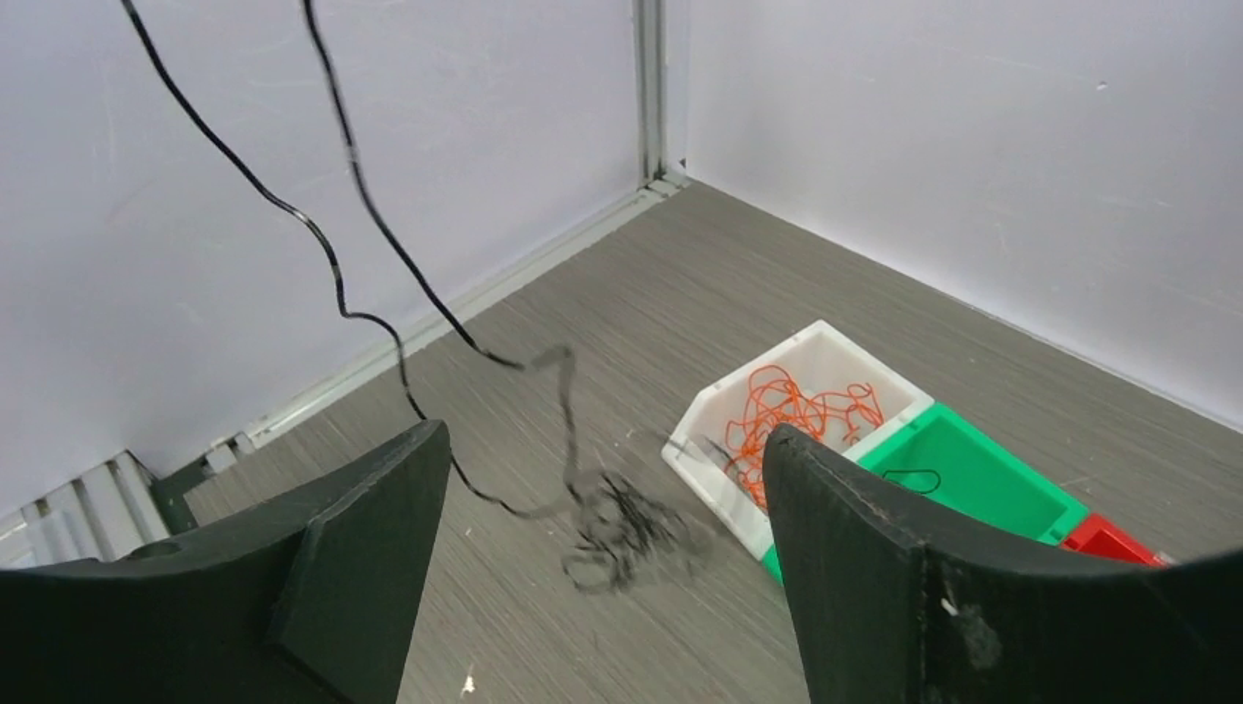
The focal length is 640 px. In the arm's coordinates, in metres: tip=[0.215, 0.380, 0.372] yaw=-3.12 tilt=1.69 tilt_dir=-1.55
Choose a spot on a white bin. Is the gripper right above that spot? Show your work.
White bin: pixel (825, 363)
Where the gripper would land: below the image
Error right in the image ≈ 0.169 m
Error up in the image ≈ 0.303 m
Image right, in the arm's axes = (cos(yaw), sin(yaw)) = (cos(-3.12), sin(-3.12)) = (-1.000, -0.022)
Image up, in the arm's axes = (-sin(yaw), cos(yaw)) = (0.022, -1.000)
Move = error right · image right + error up · image up = 0.169 · (-1.000, -0.022) + 0.303 · (0.022, -1.000) = (-0.162, -0.307) m
Goal = tip + move = (0.215, 0.380) + (-0.162, -0.307) = (0.053, 0.073) m
Length of the move = √((-0.162)² + (-0.307)²) = 0.347 m
Lined up (within 0.02 m)? 0.347 ≥ 0.02, so no
